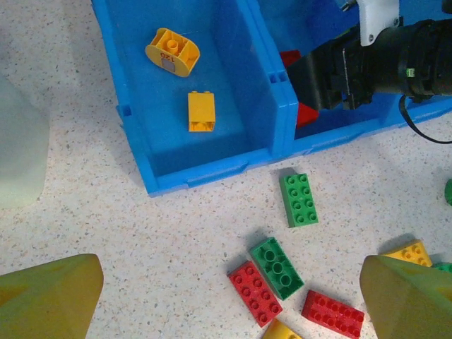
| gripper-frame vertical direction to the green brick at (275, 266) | down |
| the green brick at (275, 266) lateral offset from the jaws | right 5.4 centimetres |
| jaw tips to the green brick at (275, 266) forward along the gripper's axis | 16.8 centimetres |
